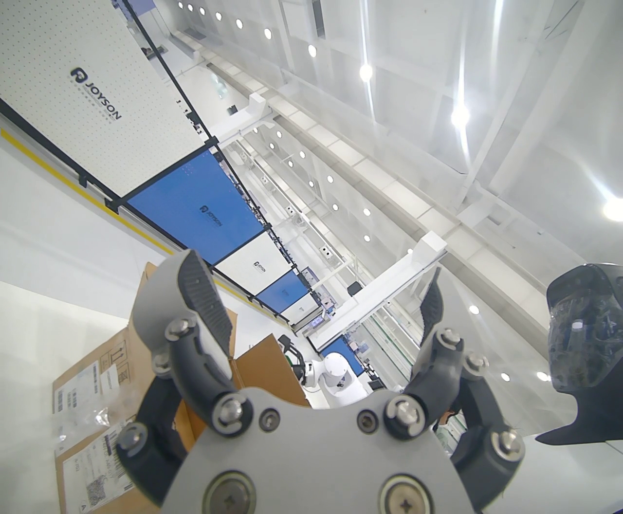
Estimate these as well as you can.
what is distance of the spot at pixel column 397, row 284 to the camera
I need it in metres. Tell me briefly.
Close to 5.65 m.
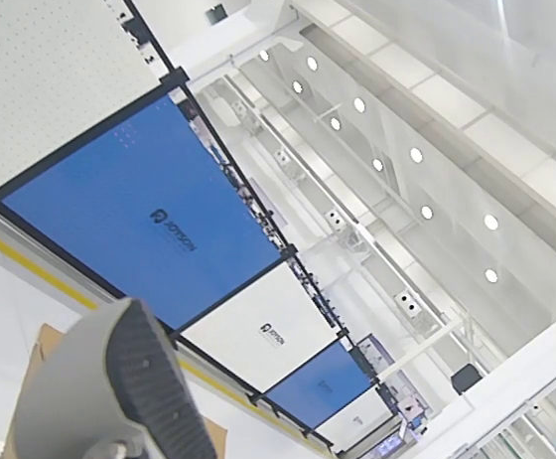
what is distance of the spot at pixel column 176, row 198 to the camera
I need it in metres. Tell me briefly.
Close to 2.81 m.
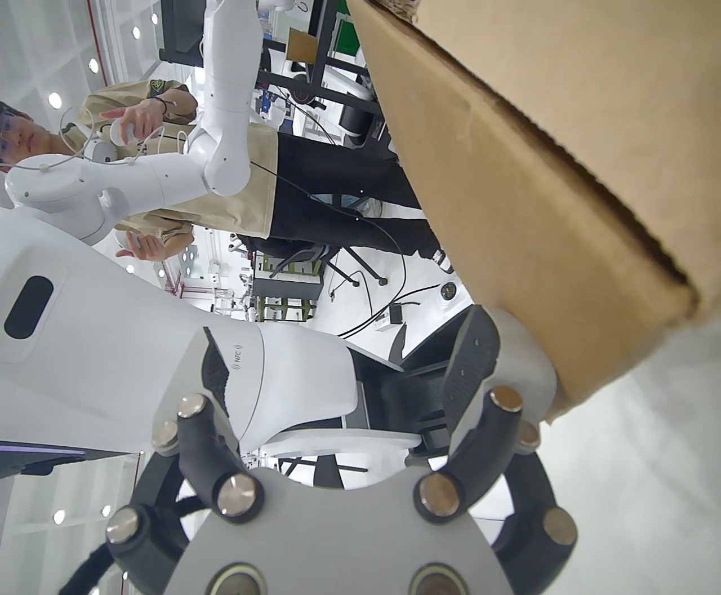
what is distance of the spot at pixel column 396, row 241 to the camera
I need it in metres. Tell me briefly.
Close to 1.11 m.
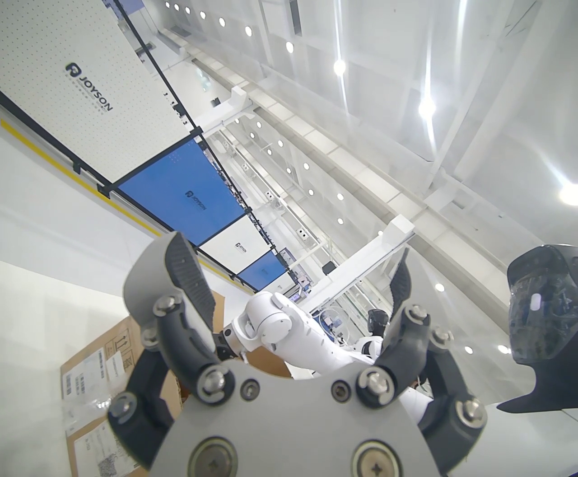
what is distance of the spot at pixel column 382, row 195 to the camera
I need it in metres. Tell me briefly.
Close to 5.47 m.
